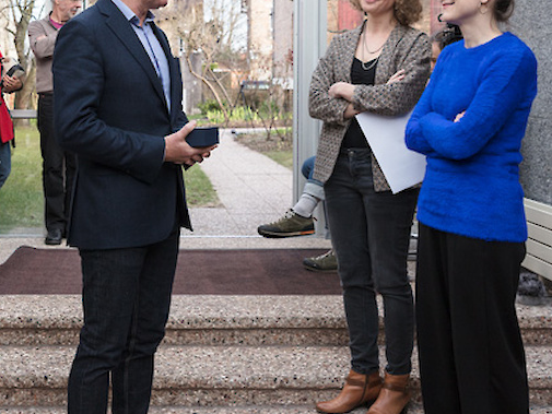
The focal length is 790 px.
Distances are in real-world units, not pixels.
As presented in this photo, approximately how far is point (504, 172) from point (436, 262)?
31 centimetres

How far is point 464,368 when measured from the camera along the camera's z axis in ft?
7.17

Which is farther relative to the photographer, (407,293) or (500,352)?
(407,293)

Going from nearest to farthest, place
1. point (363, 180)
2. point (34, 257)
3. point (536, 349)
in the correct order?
point (363, 180)
point (536, 349)
point (34, 257)

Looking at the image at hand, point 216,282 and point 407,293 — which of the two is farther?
point 216,282

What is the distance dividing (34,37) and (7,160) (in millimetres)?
825

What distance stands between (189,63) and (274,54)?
0.62 m

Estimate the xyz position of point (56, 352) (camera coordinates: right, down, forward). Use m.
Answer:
(-0.85, 0.56, 3.02)

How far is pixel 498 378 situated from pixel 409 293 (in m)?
0.49

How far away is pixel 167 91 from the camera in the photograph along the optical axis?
6.93 ft

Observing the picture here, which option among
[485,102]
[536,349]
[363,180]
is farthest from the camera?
[536,349]

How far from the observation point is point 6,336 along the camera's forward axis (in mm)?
3107

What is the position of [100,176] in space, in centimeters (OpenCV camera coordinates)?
(-45, -8, 197)

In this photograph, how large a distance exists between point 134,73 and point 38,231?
3.40 m

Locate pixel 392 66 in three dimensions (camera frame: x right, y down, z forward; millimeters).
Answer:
(374, -458, 2538)

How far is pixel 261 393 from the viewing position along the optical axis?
2886 millimetres

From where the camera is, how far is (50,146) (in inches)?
192

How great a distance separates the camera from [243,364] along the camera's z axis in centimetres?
301

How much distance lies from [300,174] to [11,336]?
8.81 feet

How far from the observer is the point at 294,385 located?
289 cm

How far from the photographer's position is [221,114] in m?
5.25

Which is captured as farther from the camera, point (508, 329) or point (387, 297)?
point (387, 297)

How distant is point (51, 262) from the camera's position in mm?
4275
